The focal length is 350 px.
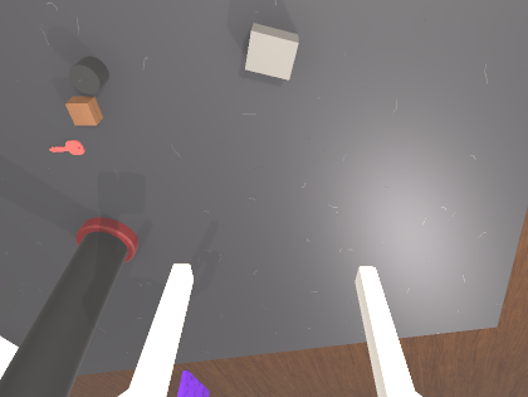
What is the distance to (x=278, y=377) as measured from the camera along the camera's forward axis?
2399 mm

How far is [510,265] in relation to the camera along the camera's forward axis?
1.854 feet

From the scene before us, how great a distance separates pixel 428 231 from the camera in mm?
525

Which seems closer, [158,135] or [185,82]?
[185,82]

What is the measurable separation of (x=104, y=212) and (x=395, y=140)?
0.427 metres

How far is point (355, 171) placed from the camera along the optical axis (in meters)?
0.463

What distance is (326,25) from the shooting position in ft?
1.155

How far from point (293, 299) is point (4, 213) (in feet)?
1.625

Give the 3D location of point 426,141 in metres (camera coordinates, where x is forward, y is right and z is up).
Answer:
(0.427, 0.203, 0.070)

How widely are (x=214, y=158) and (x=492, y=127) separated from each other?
34.5 centimetres

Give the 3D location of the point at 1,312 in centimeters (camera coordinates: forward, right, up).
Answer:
(74.3, -54.4, -23.9)

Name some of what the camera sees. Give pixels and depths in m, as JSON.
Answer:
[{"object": "cap", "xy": [88, 75], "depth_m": 0.375}, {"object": "block", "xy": [271, 51], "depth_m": 0.345}, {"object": "key", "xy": [69, 148], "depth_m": 0.462}]

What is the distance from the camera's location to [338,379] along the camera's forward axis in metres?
2.386

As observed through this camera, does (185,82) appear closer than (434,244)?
Yes

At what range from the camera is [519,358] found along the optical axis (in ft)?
6.800

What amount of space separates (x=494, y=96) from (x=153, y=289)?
2.019ft

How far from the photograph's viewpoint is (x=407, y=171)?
1.500 feet
